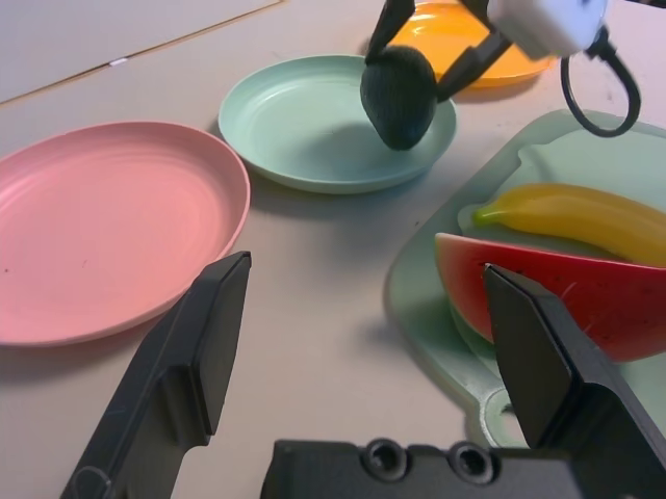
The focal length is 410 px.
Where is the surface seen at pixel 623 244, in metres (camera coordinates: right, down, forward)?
(0.183, -0.005, 0.255)

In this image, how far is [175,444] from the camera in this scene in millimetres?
83

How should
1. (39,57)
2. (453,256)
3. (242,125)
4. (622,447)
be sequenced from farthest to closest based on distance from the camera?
(39,57), (242,125), (453,256), (622,447)

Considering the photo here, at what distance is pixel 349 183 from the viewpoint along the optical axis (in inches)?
11.26

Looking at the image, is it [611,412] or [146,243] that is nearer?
[611,412]

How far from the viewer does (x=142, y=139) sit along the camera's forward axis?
0.34 m

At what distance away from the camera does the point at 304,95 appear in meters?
0.40

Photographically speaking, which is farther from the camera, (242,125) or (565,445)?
(242,125)

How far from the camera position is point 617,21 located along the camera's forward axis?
0.54 meters

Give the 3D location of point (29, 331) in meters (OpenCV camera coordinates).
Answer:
(-0.167, 0.044, 0.225)

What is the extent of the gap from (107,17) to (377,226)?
0.54 meters

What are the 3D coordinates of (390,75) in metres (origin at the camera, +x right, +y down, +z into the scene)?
(0.043, -0.128, 0.295)

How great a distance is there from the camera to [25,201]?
299 millimetres

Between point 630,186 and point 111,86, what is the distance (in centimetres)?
49.5

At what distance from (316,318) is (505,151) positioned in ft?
0.74

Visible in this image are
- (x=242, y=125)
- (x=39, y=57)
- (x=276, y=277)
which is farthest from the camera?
(x=39, y=57)

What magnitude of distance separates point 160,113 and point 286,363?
0.29 meters

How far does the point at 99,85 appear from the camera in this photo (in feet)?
1.42

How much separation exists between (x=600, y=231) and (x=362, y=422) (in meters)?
0.19

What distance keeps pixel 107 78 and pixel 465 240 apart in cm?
43.7

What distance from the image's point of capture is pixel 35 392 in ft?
0.69

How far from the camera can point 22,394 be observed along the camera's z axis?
0.21 m

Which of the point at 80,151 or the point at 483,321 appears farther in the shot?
the point at 80,151
